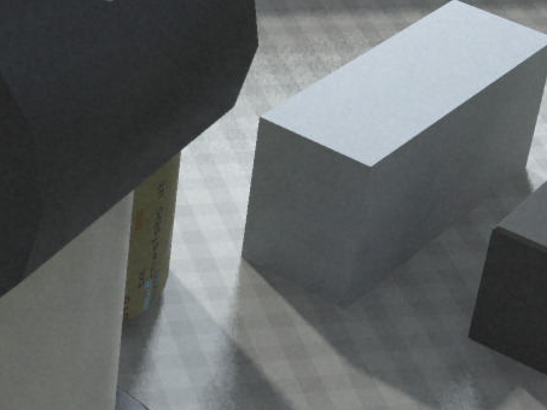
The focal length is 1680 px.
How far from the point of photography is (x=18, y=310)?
1.403ft

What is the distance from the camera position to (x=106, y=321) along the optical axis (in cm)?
45.2

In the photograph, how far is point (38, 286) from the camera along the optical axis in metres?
0.426

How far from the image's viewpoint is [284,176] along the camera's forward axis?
0.647m

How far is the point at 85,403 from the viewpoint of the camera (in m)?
0.461

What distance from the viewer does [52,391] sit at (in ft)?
1.468

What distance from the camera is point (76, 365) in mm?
450

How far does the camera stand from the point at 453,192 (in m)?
0.701
